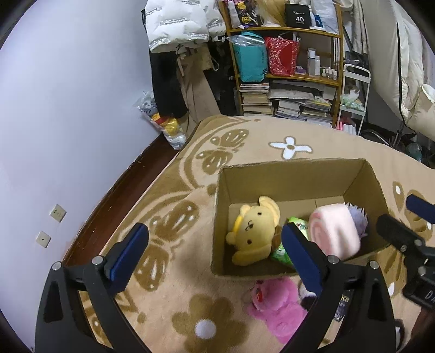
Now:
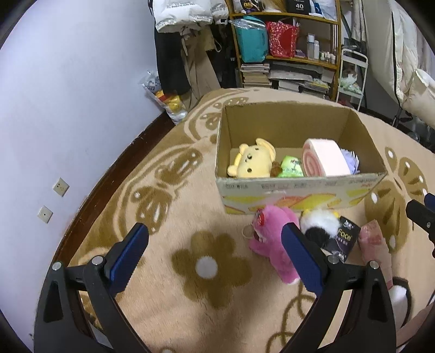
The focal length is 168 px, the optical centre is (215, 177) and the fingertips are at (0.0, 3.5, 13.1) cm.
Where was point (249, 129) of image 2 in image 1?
[251, 186]
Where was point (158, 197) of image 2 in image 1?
[154, 253]
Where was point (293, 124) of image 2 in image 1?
[300, 181]
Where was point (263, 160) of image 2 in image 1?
[265, 228]
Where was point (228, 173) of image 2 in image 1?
[227, 242]
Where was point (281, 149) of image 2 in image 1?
[286, 202]
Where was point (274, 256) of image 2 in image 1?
[272, 322]
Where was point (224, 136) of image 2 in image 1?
[222, 201]
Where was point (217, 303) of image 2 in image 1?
out of view
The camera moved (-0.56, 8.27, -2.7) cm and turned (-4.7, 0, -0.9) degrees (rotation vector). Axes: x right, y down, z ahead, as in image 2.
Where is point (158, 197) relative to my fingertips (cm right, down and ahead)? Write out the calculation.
Same point in image 1: (154, 253)
Lens distortion: too large to triangulate
Depth ≈ 32.2 cm
Right of the camera ≈ -11.4 cm
Down from the camera ≈ 4.0 cm
Offset = (right, down, depth) − fingertips = (-11.4, 4.0, 32.2) − (0.0, 3.5, 13.1) = (-11.4, 0.5, 19.1) cm
Would closing now pinch that exact spot? no
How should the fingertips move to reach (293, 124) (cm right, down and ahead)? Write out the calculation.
Same point in image 1: (300, 181)
Lens distortion: too large to triangulate
Depth ≈ 26.8 cm
Right of the camera ≈ 14.0 cm
Down from the camera ≈ -9.5 cm
Offset = (right, down, depth) − fingertips = (14.0, -9.5, 26.8) − (0.0, 3.5, 13.1) = (14.0, -13.0, 13.7) cm
Would closing now pinch that exact spot? no
